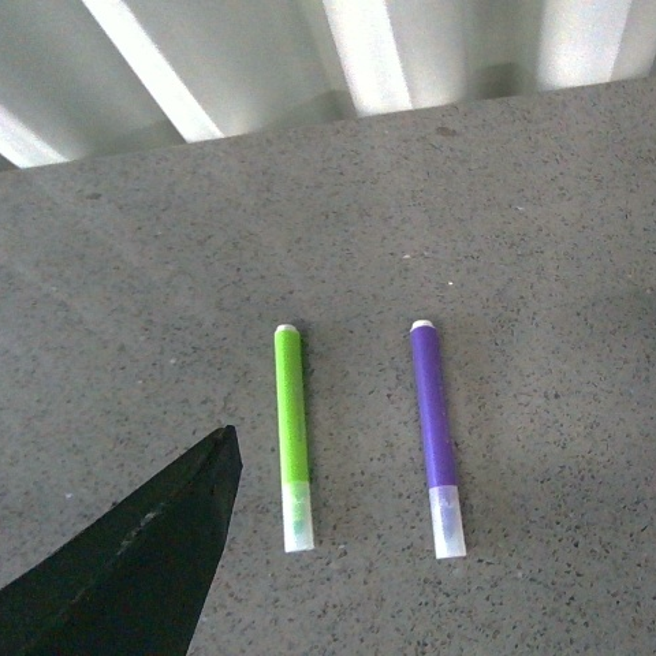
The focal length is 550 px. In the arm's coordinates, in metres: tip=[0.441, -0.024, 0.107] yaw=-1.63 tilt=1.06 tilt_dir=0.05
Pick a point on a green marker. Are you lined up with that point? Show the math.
Green marker: at (287, 342)
Spot straight below the gripper: (485, 577)
Error right in the image ≈ -0.111 m
Error up in the image ≈ 0.132 m
Image right, in the arm's axes = (cos(yaw), sin(yaw)) = (cos(-1.63), sin(-1.63)) = (-0.059, -0.998)
Image up, in the arm's axes = (-sin(yaw), cos(yaw)) = (0.998, -0.059)
Move = error right × image right + error up × image up = -0.111 × (-0.059, -0.998) + 0.132 × (0.998, -0.059) = (0.138, 0.103) m
New position = tip + move = (0.441, -0.024) + (0.138, 0.103) = (0.579, 0.079) m
Length of the move = √(0.138² + 0.103²) = 0.172 m
Lined up (within 0.02 m)? 0.172 ≥ 0.02, so no
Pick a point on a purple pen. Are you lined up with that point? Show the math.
Purple pen: at (448, 536)
Spot straight below the gripper: (485, 577)
Error right in the image ≈ -0.017 m
Error up in the image ≈ 0.019 m
Image right, in the arm's axes = (cos(yaw), sin(yaw)) = (cos(-1.63), sin(-1.63)) = (-0.059, -0.998)
Image up, in the arm's axes = (-sin(yaw), cos(yaw)) = (0.998, -0.059)
Move = error right × image right + error up × image up = -0.017 × (-0.059, -0.998) + 0.019 × (0.998, -0.059) = (0.020, 0.016) m
New position = tip + move = (0.441, -0.024) + (0.020, 0.016) = (0.461, -0.008) m
Length of the move = √(0.020² + 0.016²) = 0.026 m
Lined up (within 0.02 m)? 0.026 ≥ 0.02, so no
